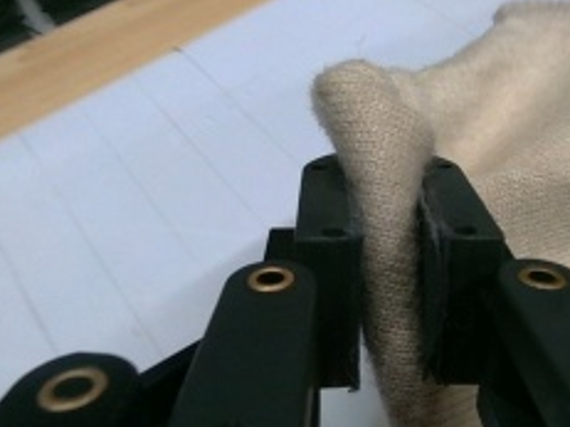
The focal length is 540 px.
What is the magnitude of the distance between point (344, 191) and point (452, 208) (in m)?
0.022

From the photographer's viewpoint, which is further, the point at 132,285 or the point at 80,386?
the point at 132,285

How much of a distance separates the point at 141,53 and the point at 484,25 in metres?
0.199

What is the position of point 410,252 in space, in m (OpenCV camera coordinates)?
(0.024, 0.007, 0.099)

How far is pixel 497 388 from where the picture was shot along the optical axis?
7.8 centimetres

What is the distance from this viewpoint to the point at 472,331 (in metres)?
0.083

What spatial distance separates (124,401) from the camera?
0.062 m

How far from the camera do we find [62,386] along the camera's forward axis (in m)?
0.065

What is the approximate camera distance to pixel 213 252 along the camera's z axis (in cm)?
22.2

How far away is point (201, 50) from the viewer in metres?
0.299

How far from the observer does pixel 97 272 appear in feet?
0.738

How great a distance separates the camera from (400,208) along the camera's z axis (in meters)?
0.101

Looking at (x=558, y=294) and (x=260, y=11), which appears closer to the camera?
(x=558, y=294)

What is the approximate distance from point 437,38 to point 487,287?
0.750 feet

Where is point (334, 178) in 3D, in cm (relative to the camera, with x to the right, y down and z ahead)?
(1.0, -0.7, 10.7)

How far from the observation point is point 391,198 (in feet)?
0.332

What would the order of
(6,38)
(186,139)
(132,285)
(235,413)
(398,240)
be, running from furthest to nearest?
(6,38) > (186,139) > (132,285) > (398,240) > (235,413)

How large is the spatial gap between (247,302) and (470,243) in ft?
0.113

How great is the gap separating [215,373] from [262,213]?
0.169m

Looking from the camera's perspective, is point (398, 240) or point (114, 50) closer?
point (398, 240)

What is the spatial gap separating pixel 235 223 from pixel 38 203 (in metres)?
0.092

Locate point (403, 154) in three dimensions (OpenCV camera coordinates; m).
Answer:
(0.024, -0.012, 0.105)

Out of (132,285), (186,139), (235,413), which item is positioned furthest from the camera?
(186,139)
